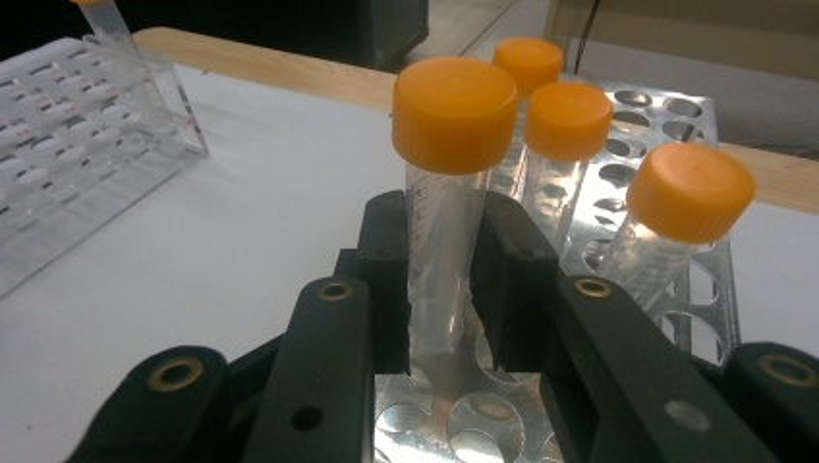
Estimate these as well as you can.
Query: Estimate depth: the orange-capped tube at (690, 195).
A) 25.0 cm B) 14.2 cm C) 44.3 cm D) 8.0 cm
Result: D) 8.0 cm
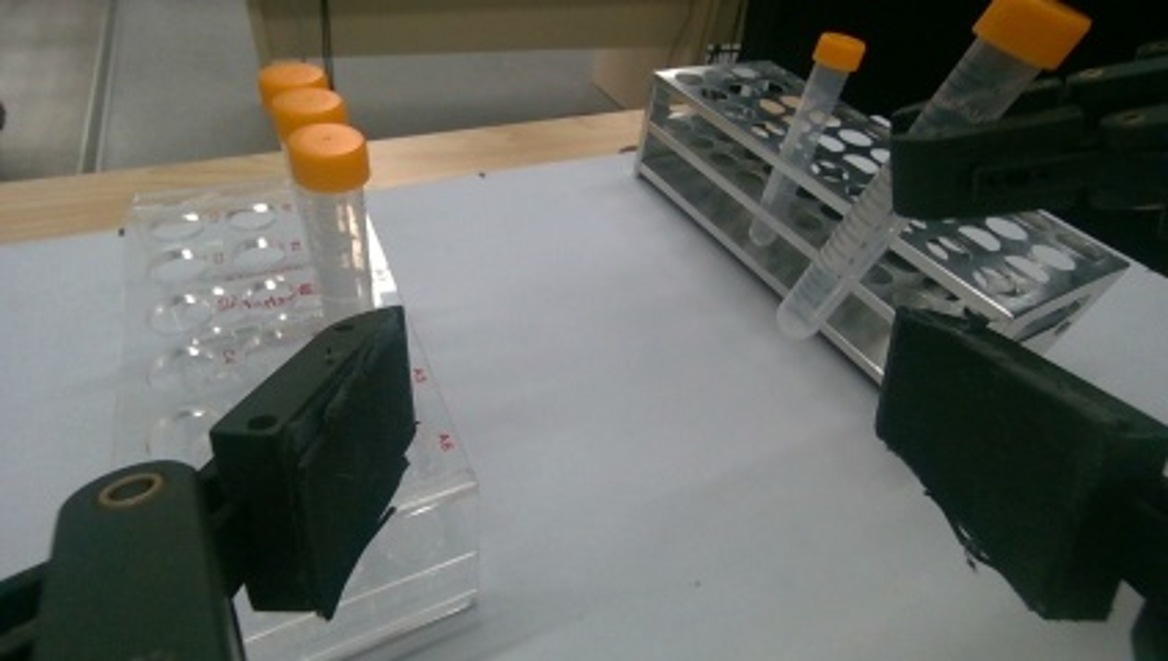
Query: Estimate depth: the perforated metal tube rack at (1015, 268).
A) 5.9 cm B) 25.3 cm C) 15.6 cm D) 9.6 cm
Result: B) 25.3 cm
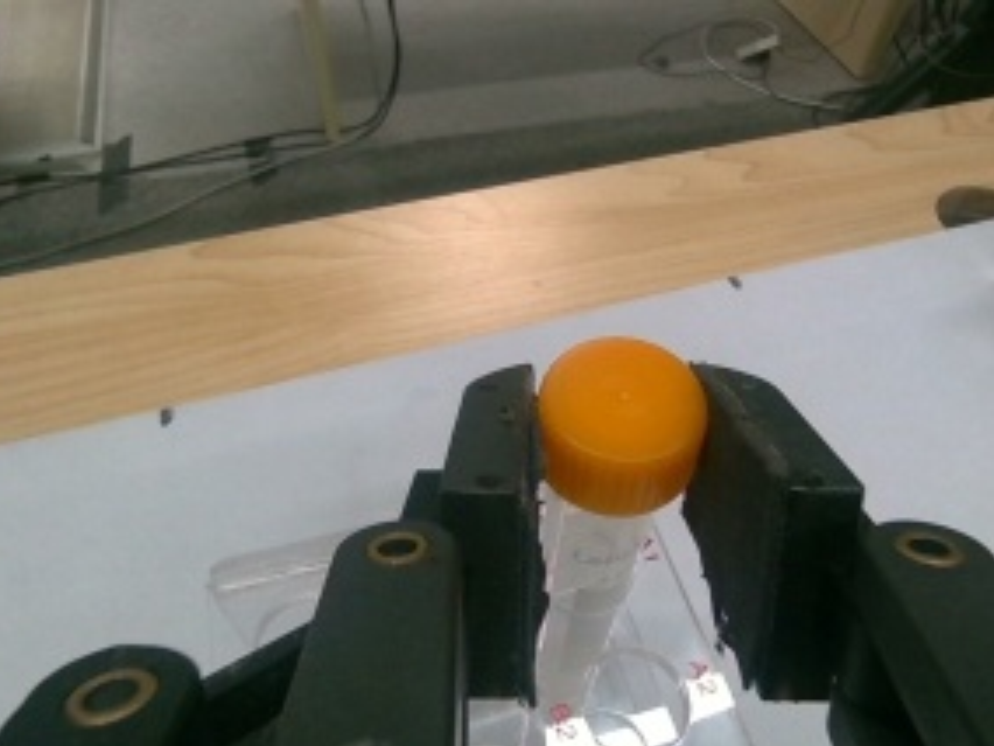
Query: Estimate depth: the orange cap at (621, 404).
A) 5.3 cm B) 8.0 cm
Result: B) 8.0 cm
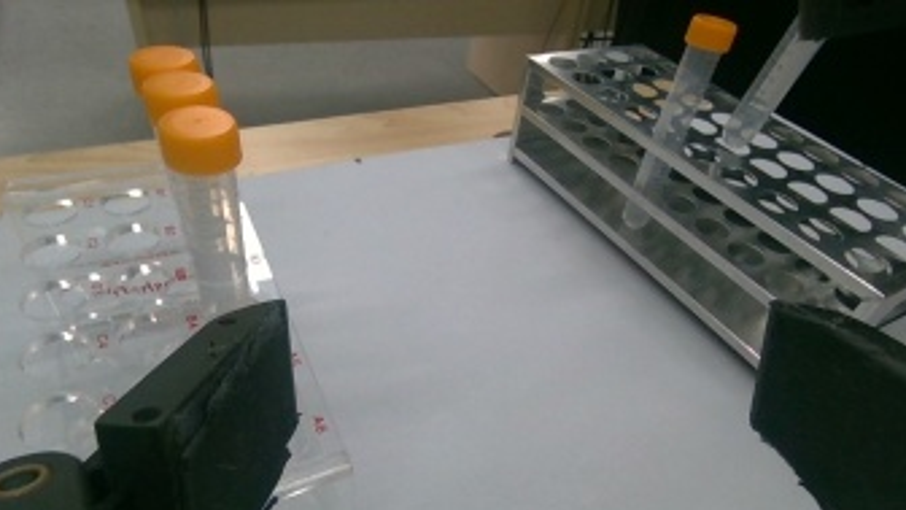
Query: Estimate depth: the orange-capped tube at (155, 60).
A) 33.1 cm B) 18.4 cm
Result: B) 18.4 cm
